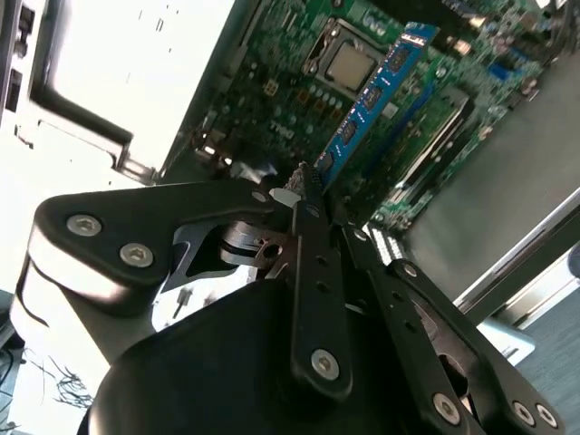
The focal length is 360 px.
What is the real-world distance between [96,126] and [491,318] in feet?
1.713

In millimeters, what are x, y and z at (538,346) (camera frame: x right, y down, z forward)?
(1317, 696, 1871)

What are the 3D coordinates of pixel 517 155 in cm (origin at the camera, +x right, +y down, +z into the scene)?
(20.2, -5.2, 31.3)

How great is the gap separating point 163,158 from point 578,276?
0.526 m

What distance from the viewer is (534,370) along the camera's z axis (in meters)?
1.954

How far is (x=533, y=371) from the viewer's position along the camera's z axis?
1.958m

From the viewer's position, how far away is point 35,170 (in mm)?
219

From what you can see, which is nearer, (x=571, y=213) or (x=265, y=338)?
(x=265, y=338)

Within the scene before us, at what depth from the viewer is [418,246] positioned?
1.268 feet

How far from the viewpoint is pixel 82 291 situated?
0.072m

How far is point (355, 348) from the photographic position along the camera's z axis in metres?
0.083

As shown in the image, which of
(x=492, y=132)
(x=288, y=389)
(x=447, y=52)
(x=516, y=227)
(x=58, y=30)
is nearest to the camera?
(x=288, y=389)

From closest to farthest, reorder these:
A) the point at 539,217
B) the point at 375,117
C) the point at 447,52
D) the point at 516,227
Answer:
the point at 375,117 < the point at 539,217 < the point at 516,227 < the point at 447,52

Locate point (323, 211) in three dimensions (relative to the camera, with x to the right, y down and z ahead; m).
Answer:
(0.013, -0.001, 0.129)

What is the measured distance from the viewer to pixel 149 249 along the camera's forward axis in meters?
0.078

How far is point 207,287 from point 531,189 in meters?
0.376

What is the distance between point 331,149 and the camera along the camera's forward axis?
0.168 m

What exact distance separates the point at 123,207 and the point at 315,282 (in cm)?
5.0

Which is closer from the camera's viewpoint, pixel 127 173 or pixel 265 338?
pixel 265 338

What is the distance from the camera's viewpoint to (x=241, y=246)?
11.5cm

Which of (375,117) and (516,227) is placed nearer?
(375,117)

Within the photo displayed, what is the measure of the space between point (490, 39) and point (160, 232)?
1.141ft

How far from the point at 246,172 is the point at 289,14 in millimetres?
144
